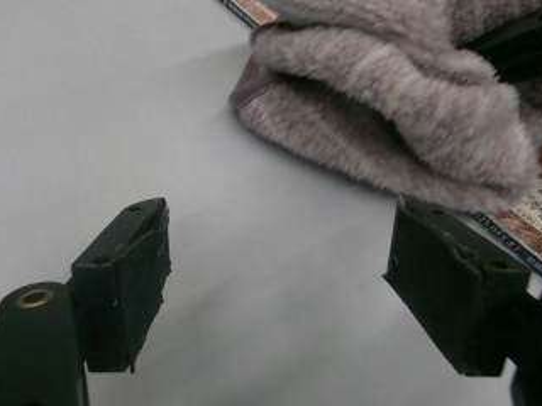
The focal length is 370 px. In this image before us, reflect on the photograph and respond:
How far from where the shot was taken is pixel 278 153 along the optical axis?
0.16 meters

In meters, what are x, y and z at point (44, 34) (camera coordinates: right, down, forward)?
(-0.123, -0.092, 0.190)

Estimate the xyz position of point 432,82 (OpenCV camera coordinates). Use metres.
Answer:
(0.051, -0.038, 0.119)

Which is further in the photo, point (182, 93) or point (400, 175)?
point (182, 93)

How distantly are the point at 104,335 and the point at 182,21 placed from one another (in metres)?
0.20

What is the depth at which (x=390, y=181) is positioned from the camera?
0.14 metres

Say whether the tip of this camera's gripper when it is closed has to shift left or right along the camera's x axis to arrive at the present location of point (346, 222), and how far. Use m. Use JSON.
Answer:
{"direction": "right", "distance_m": 0.028}

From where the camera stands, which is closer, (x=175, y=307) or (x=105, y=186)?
(x=175, y=307)

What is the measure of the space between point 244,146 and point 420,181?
0.07m

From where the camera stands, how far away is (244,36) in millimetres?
207

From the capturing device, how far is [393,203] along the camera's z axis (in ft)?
0.50

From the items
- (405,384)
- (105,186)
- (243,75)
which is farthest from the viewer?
(243,75)

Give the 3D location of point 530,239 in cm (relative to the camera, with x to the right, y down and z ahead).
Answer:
(9.6, 1.3, 14.2)

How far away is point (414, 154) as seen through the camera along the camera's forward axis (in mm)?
140

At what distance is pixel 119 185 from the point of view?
14.1 centimetres

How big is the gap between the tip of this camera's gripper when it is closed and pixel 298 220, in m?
0.03

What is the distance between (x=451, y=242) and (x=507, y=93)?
0.07m

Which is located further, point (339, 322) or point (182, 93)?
point (182, 93)

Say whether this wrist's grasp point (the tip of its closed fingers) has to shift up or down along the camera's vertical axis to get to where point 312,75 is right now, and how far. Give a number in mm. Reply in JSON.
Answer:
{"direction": "up", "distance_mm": 54}

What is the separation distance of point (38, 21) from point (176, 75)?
93 mm

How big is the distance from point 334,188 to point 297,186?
0.01 m

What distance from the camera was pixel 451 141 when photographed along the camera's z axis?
0.12 m

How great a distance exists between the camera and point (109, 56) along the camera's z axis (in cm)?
18.5

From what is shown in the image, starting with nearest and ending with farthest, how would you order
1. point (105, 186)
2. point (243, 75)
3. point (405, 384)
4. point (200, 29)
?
point (405, 384) < point (105, 186) < point (243, 75) < point (200, 29)

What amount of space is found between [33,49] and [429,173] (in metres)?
0.20

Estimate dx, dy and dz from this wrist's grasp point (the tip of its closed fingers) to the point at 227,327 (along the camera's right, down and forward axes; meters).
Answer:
(-0.015, 0.032, 0.002)

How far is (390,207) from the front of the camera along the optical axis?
5.93 inches
